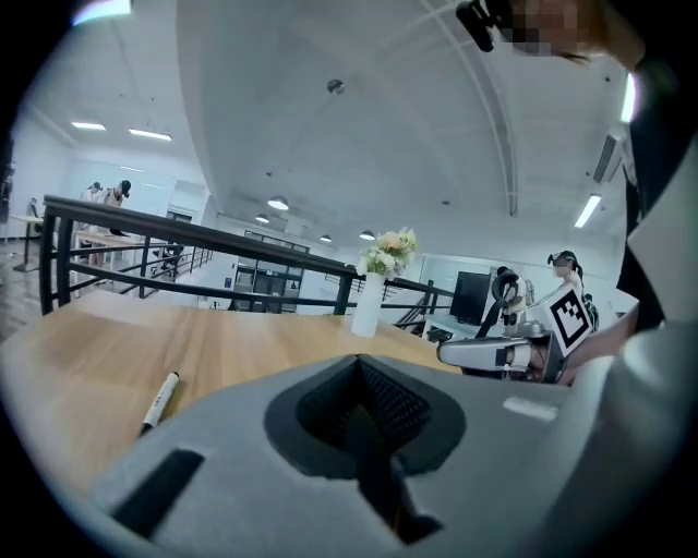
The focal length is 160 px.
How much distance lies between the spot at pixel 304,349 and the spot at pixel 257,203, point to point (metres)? 6.751 m
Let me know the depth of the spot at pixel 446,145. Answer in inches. 88.6 in
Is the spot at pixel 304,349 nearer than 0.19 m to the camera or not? no
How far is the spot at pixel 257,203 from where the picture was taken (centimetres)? 537.2 cm
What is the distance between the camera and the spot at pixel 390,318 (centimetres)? 410.3 cm
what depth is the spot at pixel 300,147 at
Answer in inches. 115.1 in
